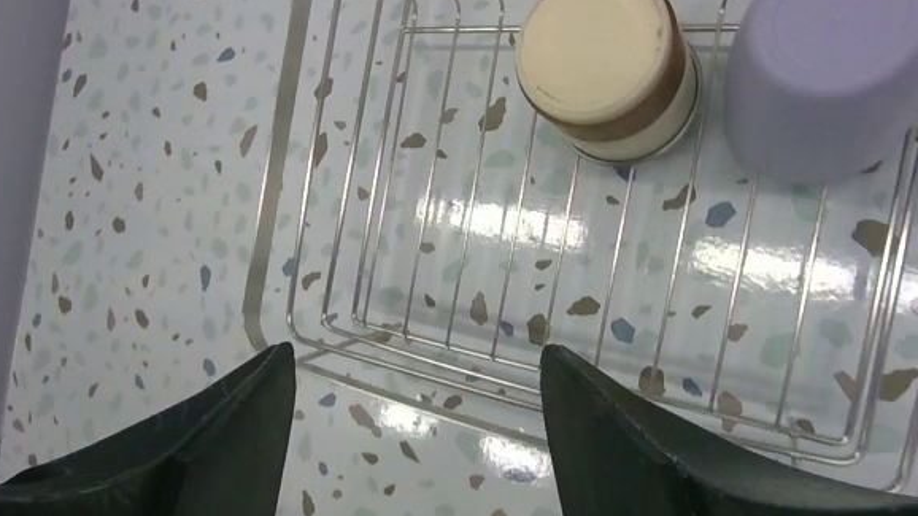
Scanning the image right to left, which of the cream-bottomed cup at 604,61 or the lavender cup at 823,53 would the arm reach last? The cream-bottomed cup.
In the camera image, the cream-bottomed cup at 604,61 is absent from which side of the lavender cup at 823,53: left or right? Right.
